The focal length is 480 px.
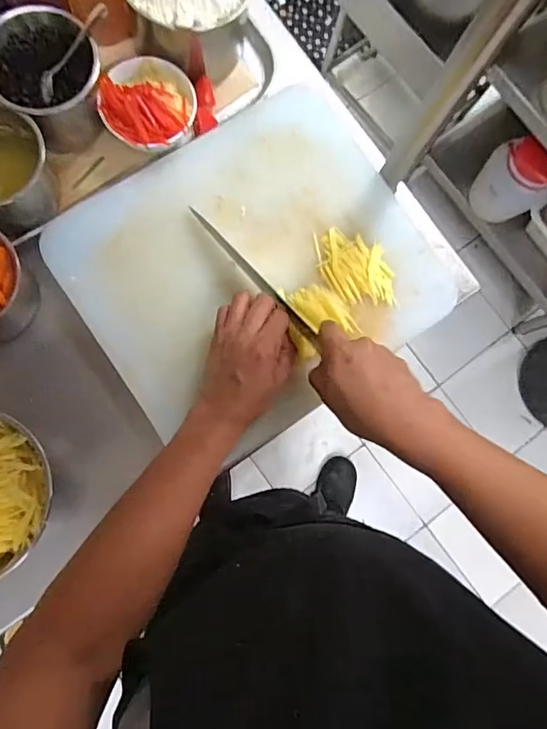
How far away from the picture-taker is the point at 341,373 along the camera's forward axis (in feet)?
1.434

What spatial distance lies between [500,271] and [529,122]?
478 mm

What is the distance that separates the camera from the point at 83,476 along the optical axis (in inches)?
26.07

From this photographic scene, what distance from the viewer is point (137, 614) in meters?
0.358

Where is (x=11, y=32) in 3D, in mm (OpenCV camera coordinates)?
(-285, -359, 507)

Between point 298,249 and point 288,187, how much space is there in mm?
79

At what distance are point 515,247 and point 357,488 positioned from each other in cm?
83.5

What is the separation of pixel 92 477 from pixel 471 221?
1.318m

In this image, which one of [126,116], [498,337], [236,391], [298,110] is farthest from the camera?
[498,337]

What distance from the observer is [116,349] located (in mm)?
528

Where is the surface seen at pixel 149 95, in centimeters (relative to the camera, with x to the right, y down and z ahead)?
(-14.1, -30.4, 53.9)

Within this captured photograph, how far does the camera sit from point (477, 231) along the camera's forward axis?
148.0 cm

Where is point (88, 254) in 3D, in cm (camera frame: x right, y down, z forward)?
(-21.2, -12.5, 53.5)

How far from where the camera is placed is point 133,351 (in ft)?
1.741

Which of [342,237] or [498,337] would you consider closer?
[342,237]

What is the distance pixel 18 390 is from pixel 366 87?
165.7 cm

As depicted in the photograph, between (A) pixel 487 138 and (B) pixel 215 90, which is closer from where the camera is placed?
(B) pixel 215 90

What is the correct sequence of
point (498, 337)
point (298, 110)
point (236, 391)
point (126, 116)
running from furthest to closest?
point (498, 337)
point (298, 110)
point (126, 116)
point (236, 391)

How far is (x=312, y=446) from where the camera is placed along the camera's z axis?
143.3cm

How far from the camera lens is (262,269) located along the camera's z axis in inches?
22.51

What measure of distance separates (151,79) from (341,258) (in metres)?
0.303

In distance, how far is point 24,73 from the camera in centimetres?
52.4

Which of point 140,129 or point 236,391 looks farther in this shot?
point 140,129
